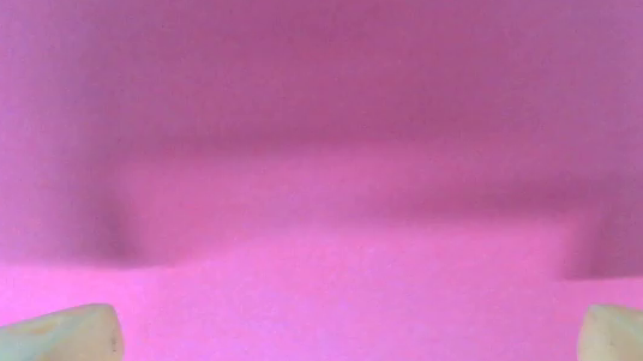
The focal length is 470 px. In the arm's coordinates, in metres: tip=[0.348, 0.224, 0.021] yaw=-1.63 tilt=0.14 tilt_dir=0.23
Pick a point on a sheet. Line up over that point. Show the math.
Sheet: pixel (348, 96)
Where the gripper would land: (353, 290)
Gap right in the picture ≈ -0.002 m
Gap up in the picture ≈ 0.044 m
Picture right, in the arm's axes = (cos(yaw), sin(yaw)) = (cos(-1.63), sin(-1.63)) = (-0.059, -0.998)
Picture up, in the arm's axes = (-sin(yaw), cos(yaw)) = (0.998, -0.059)
Move = gap right · picture right + gap up · picture up = -0.002 · (-0.059, -0.998) + 0.044 · (0.998, -0.059) = (0.044, -0.001) m
Target = tip + move = (0.348, 0.224) + (0.044, -0.001) = (0.392, 0.223) m
Length of the move = √(0.044² + (-0.001)²) = 0.044 m
Lined up before moving (within 0.02 m)? 0.044 ≥ 0.02, so no
